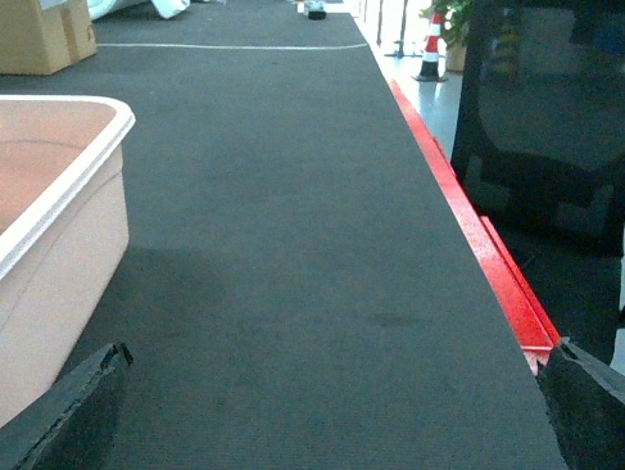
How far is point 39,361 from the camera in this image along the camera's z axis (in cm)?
32.6

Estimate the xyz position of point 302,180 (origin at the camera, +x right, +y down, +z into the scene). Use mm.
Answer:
(-15, -74, 701)

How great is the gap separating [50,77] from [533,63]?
111.2cm

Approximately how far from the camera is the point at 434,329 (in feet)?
1.441

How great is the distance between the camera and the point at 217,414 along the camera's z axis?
352 millimetres

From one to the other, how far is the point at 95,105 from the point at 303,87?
683 millimetres

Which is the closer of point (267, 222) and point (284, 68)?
point (267, 222)

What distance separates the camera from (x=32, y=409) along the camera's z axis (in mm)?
80

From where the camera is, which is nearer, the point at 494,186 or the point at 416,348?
the point at 416,348

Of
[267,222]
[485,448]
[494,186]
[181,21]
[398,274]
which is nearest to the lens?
[485,448]

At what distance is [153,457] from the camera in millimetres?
321

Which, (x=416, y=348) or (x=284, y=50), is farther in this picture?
(x=284, y=50)

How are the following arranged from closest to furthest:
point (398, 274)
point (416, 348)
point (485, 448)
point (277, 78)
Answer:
point (485, 448) → point (416, 348) → point (398, 274) → point (277, 78)

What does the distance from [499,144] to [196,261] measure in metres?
1.047

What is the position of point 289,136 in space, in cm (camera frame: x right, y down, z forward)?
(-3.9, -16.1, 84.6)

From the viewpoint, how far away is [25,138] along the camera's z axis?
0.470 m

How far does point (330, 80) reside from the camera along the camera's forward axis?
1.139 meters

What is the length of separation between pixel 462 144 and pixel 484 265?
3.061ft

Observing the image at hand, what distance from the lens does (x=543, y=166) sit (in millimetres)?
1288

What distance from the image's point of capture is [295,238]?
0.562 m

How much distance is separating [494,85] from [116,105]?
1095mm

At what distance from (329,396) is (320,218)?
270mm

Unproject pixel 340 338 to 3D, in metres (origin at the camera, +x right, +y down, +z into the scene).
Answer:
(0.023, 0.085, 0.424)
